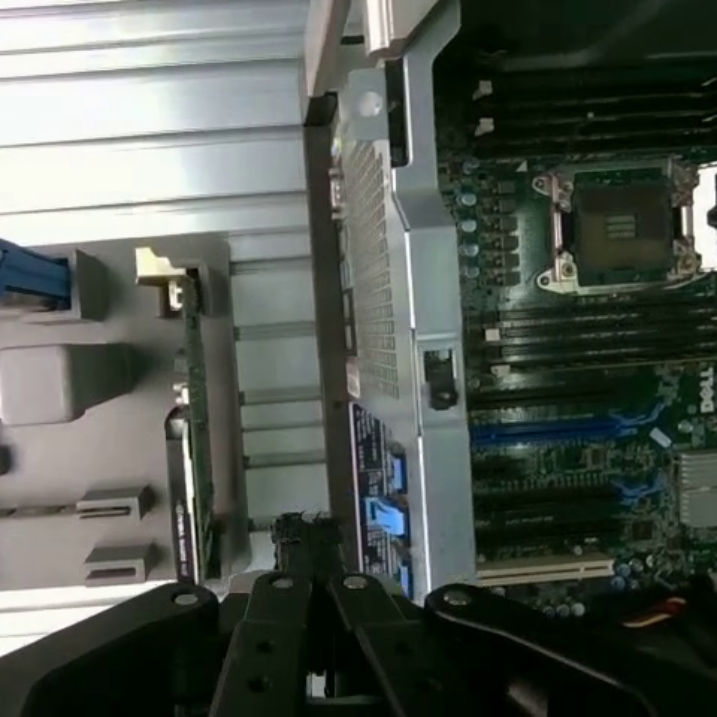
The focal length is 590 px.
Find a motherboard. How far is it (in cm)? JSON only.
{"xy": [596, 185], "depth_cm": 33.6}
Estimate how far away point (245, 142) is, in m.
0.351
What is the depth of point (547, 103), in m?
0.335
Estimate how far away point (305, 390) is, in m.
0.360
